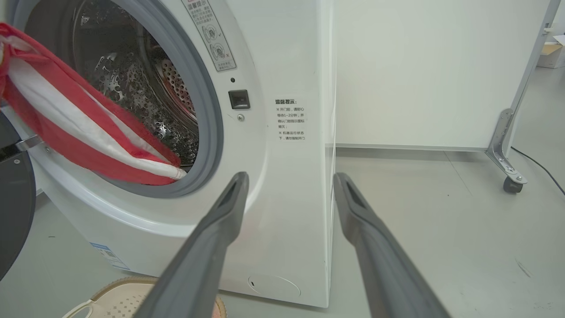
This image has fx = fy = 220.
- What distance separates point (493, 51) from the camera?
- 23.3 inches
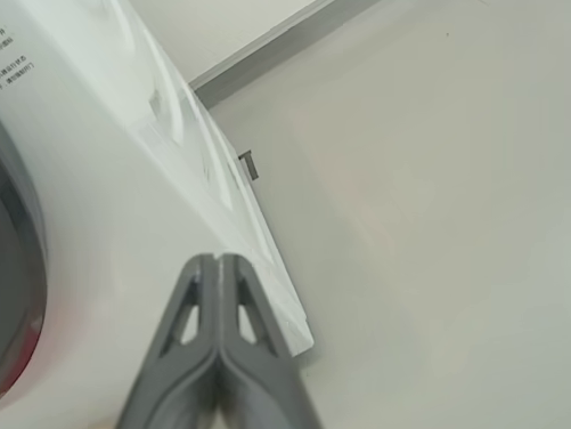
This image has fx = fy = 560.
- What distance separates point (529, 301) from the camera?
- 21.9 inches
